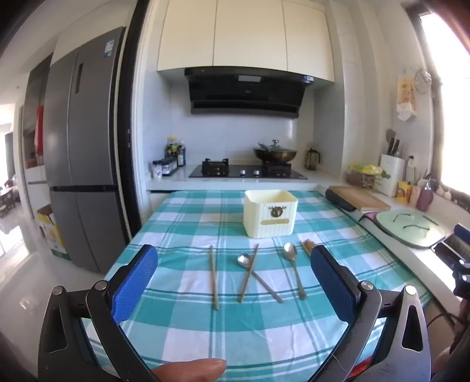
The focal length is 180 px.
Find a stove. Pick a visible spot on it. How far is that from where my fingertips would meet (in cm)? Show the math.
Where the fingertips would meet: pixel (232, 241), depth ~ 13.1 cm
Stove: pixel (211, 169), depth ~ 120.2 cm
Forward = object depth - fingertip depth = 120.2 - 13.1 = 107.1 cm
Right of the fingertips ~ -14.7 cm
Down from the fingertips ~ -20.4 cm
Distance = sqrt(forward**2 + right**2 + down**2) = sqrt(107.1**2 + (-14.7)**2 + (-20.4)**2) = 110.0 cm
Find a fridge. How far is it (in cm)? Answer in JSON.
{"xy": [82, 170], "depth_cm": 87.0}
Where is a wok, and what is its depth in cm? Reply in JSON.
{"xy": [275, 154], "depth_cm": 113.3}
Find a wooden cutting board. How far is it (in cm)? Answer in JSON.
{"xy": [356, 197], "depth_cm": 72.2}
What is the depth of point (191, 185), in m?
0.992
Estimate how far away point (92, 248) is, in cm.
105.2
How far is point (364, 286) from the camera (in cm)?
6.1
